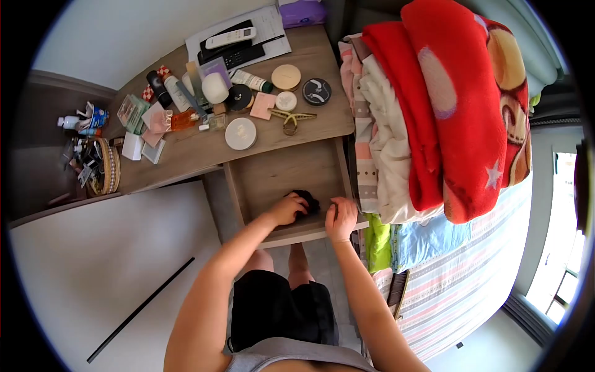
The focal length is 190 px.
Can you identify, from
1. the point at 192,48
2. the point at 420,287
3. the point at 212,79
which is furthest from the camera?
the point at 420,287

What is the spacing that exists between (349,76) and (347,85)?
2.9 centimetres

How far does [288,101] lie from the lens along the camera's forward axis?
419mm

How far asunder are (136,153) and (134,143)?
3.2 centimetres

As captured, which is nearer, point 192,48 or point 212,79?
point 212,79

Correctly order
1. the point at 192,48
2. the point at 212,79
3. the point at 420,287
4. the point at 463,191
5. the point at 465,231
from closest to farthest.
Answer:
the point at 463,191 < the point at 212,79 < the point at 192,48 < the point at 465,231 < the point at 420,287

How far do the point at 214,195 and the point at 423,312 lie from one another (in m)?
1.600

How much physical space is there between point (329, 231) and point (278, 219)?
14.1 centimetres

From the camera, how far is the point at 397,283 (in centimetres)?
73.6

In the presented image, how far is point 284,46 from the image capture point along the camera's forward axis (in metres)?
0.406

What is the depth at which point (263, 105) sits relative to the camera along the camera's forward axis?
1.402 feet

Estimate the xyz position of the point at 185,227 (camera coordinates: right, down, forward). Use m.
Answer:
(-0.599, 0.215, 0.881)

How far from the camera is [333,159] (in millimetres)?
596

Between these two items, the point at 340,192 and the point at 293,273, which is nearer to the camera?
the point at 340,192

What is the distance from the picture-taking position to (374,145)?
16.13 inches

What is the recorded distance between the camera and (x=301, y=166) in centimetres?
60.4

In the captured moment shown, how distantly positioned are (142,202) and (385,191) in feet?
2.820

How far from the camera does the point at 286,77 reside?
0.401m

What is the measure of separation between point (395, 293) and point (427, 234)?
0.376m

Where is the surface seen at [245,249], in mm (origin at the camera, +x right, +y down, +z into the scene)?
(-111, 132, 382)

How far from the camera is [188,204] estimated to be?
930 mm

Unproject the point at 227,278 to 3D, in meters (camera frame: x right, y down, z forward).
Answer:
(-0.135, 0.176, 0.321)

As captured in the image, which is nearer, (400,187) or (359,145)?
(400,187)
